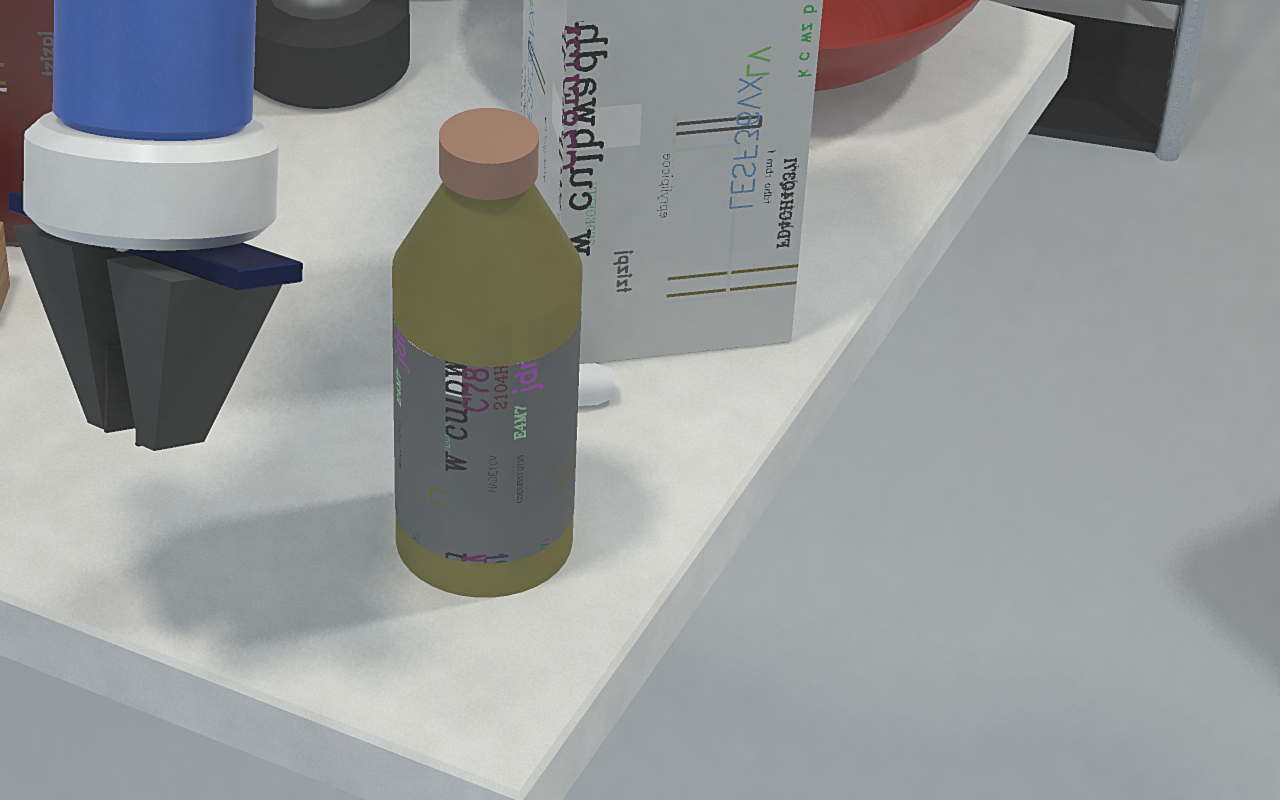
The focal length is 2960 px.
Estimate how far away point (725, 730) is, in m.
2.123
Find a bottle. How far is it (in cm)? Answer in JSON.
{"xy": [486, 368], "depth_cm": 90.5}
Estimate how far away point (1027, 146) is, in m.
2.726
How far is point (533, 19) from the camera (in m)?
1.029
